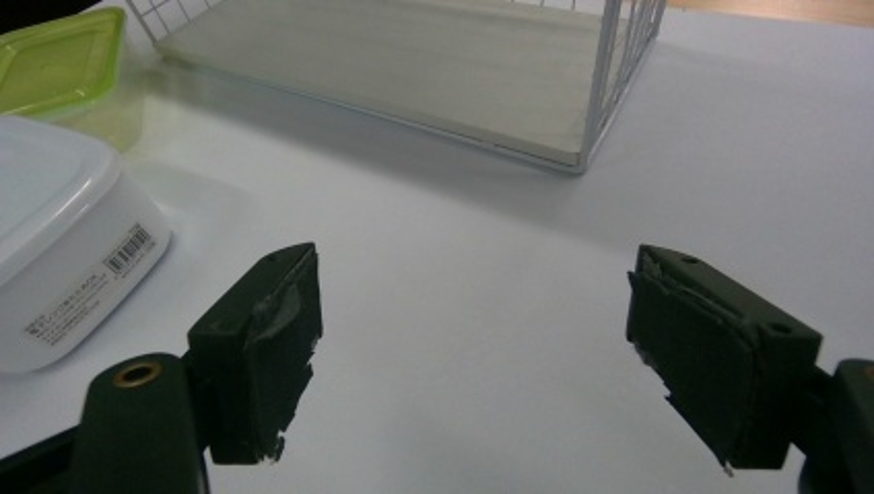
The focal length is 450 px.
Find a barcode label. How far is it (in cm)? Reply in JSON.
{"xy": [137, 241], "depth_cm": 23.5}
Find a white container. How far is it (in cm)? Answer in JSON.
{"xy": [83, 223], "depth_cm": 20.7}
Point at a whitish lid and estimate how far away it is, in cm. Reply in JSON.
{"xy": [58, 165], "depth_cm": 21.6}
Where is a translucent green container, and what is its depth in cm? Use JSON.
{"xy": [71, 85], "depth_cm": 30.6}
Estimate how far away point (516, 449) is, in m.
0.178
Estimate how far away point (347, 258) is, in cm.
24.4
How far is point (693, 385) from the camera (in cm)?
7.8
